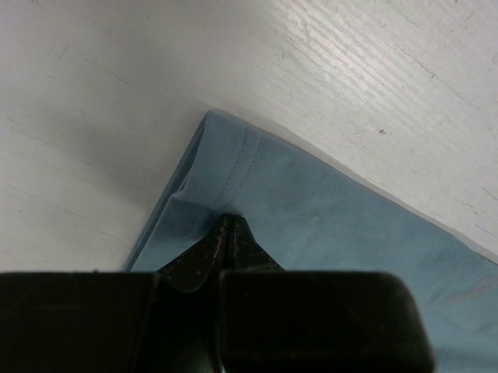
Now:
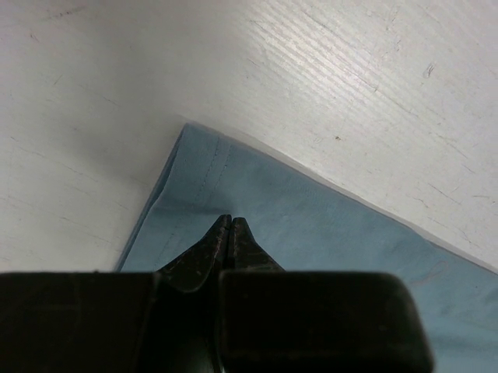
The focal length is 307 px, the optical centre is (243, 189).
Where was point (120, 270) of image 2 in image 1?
[129, 269]
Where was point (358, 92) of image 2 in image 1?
[411, 79]
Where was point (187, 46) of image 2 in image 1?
[215, 16]
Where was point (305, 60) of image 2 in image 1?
[353, 37]
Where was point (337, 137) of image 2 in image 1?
[381, 131]
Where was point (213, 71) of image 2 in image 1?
[244, 48]
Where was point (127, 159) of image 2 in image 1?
[140, 148]
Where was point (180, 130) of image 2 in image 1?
[201, 118]
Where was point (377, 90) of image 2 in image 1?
[435, 76]
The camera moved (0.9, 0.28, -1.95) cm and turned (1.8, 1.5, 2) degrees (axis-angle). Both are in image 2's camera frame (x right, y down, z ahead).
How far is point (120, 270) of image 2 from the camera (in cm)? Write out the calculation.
Match in image 1: (129, 269)
Lens distortion: small
Corrected for the turn = (129, 269) rotated by (-1.8, -1.5, -2) degrees = (122, 284)
Parallax in y = 284 − 270 = 14 px
Pixels from centre = 284 − 189 = 95 px
Depth = (focal length × move down − pixels from centre × move ahead) / parallax = (307 × 0.28 − 95 × (-1.95)) / 14 = (85.96 − (-185.25)) / 14 = 271.21 / 14 = 19.4 cm
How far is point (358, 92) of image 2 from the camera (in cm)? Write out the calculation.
Match in image 1: (411, 79)
Lens distortion: small
Corrected for the turn = (411, 79) rotated by (-1.8, -1.5, -2) degrees = (395, 86)
Parallax in x = 395 − 358 = 37 px
Pixels from centre = 395 − 243 = 152 px
Depth = (focal length × move right − pixels from centre × move ahead) / parallax = (307 × 0.9 − 152 × (-1.95)) / 37 = (276.3 − (-296.4)) / 37 = 572.7 / 37 = 15.5 cm
